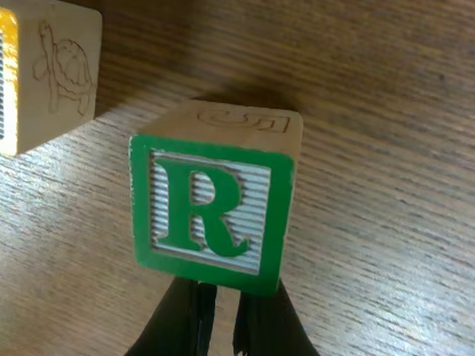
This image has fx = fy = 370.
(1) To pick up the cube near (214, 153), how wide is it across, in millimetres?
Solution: 31
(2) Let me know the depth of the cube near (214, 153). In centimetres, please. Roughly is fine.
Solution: 7
